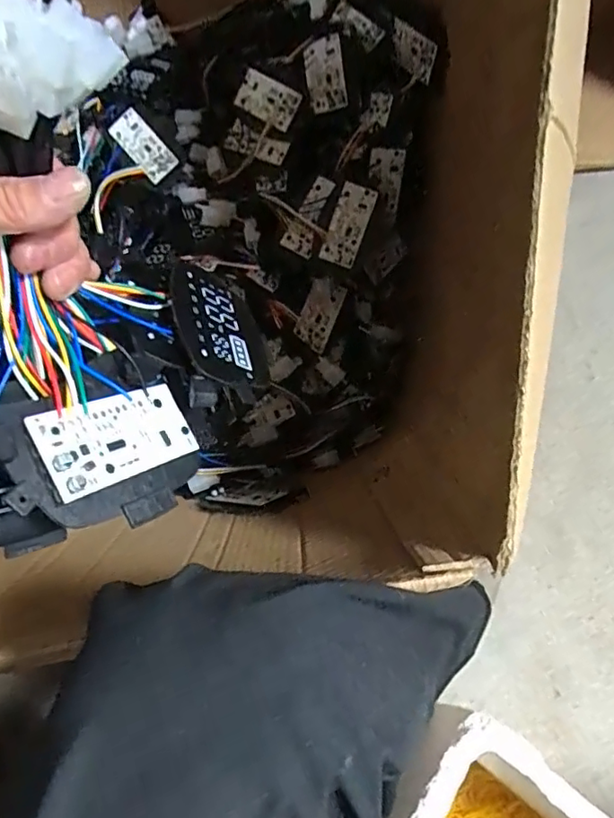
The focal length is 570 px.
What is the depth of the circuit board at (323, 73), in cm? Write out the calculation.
Edge pixels: (322, 37), (331, 112)
Real span ≈ 7.7 cm
Span in pixels = √((331 - 322)² + (112 - 37)²) = 76 px
Distance from the camera = focal length · real span / span in pixels = 570 · 7.7 / 76 = 57.8 cm
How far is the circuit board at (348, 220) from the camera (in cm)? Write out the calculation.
Edge pixels: (362, 186), (334, 264)
Real span ≈ 8.4 cm
Span in pixels = √((362 - 334)² + (264 - 186)²) = 83 px
Distance from the camera = focal length · real span / span in pixels = 570 · 8.4 / 83 = 57.7 cm
